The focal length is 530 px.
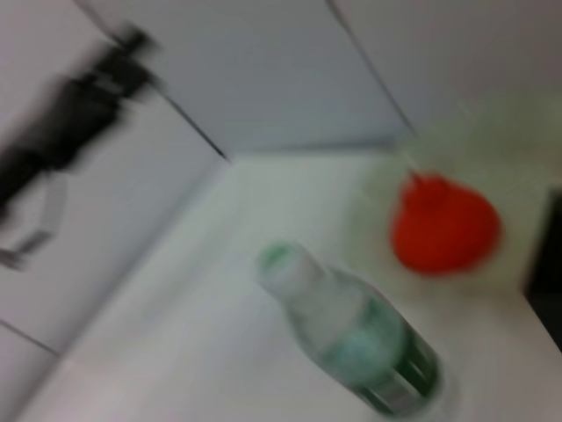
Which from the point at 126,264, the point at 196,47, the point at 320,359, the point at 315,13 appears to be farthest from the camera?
the point at 126,264

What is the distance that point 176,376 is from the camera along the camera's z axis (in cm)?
59.3

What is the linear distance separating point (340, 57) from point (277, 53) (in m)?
0.085

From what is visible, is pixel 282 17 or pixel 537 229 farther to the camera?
pixel 282 17

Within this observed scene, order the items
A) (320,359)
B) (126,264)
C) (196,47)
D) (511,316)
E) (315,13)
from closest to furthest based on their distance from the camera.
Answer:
(320,359), (511,316), (315,13), (196,47), (126,264)

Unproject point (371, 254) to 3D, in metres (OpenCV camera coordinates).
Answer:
(0.077, 0.038, 0.480)

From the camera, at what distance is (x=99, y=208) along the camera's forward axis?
796 millimetres

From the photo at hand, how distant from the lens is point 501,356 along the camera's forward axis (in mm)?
375

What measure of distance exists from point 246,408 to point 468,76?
0.370 meters

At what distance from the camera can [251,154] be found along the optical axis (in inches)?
33.42

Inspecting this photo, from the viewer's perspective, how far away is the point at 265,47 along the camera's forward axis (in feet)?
2.043

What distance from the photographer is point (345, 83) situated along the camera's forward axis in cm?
60.0

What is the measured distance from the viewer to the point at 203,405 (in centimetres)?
53.4

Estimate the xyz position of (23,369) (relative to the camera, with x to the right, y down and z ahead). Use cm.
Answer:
(-38.6, 23.1, 78.6)

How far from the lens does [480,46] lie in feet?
1.532

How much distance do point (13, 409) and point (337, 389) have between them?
1.863 ft

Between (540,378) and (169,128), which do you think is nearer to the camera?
(540,378)

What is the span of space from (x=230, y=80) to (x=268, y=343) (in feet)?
1.185

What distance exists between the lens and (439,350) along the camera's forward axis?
41.0cm

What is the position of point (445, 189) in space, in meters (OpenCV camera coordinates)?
(0.123, -0.018, 0.413)

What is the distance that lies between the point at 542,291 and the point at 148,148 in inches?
26.56

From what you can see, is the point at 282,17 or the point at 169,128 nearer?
the point at 282,17

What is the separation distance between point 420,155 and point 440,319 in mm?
171
